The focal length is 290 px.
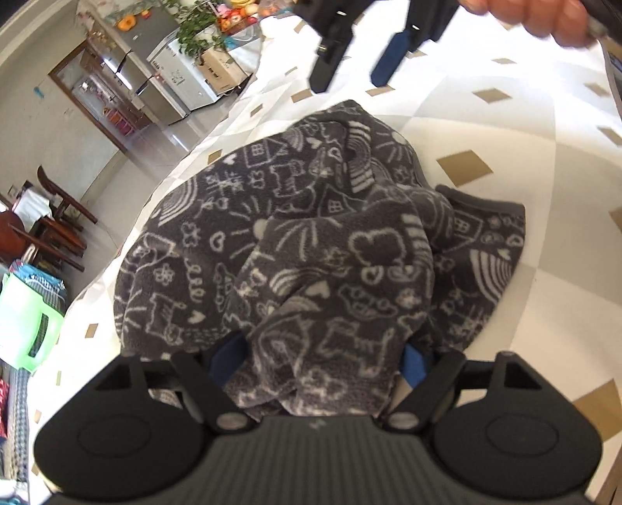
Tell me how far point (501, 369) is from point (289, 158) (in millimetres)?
220

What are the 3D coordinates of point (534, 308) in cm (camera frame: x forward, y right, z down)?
(16.5, 15.6, 2.9)

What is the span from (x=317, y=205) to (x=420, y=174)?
11.7 centimetres

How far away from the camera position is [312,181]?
0.22m

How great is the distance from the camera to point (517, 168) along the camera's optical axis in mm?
223

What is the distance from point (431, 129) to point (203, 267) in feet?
0.96

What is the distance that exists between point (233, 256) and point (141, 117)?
179.82 inches

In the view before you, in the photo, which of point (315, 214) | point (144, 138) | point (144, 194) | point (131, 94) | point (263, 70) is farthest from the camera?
point (144, 138)

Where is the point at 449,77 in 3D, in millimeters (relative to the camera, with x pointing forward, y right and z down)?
(359, 215, -310)

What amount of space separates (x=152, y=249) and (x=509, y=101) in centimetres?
44.0

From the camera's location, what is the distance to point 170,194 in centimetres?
23.2

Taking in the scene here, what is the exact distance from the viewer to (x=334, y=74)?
15.6 centimetres

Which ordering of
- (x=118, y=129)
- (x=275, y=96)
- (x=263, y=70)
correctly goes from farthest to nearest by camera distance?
(x=118, y=129)
(x=263, y=70)
(x=275, y=96)

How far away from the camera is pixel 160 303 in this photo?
0.597 ft

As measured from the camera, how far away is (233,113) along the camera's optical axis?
75.1 centimetres

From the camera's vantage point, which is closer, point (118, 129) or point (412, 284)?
point (412, 284)

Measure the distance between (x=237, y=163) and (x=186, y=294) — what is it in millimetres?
119

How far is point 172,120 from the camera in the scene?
242.5 centimetres

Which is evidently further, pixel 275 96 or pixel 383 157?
pixel 275 96

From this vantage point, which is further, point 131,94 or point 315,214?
point 131,94

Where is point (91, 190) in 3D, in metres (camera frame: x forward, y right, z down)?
(3.097, -3.226, -1.114)

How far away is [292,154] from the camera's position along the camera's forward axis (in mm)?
237

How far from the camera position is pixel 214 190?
0.22 metres
